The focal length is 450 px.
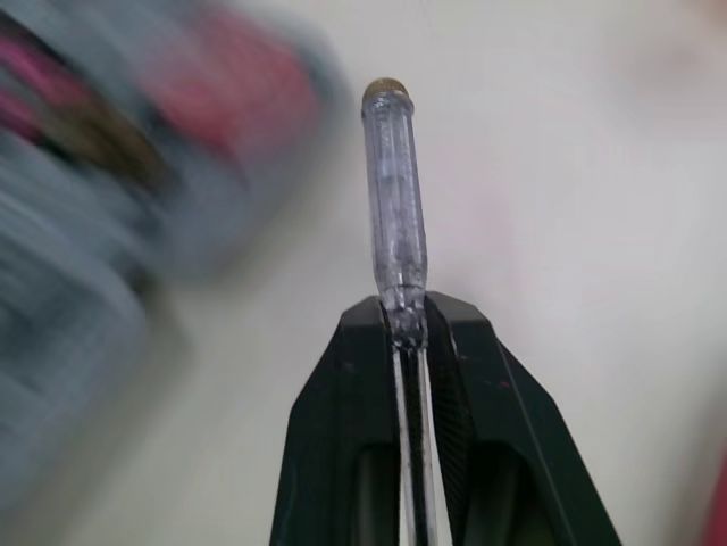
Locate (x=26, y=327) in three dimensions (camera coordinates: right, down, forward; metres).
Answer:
(-0.113, 0.018, 0.149)

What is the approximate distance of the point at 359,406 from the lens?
0.201ft

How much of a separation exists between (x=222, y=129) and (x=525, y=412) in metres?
0.17

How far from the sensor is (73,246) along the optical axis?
0.518ft

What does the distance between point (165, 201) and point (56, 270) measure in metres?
0.04

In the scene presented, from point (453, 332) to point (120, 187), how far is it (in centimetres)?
15.5

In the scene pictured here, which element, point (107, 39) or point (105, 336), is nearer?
point (105, 336)

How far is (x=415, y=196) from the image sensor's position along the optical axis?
103 mm

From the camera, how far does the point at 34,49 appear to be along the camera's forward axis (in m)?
0.20

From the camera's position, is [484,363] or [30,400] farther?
[30,400]

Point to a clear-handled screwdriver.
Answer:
[394,228]

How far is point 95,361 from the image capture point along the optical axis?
0.469 feet

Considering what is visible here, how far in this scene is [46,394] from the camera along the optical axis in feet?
0.46

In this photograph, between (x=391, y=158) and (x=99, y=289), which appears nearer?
(x=391, y=158)

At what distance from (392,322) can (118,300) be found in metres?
0.11

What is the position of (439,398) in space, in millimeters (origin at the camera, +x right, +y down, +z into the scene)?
(13, 21, 76)

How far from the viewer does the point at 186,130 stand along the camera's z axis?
0.19 metres

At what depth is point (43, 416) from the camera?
0.13 m
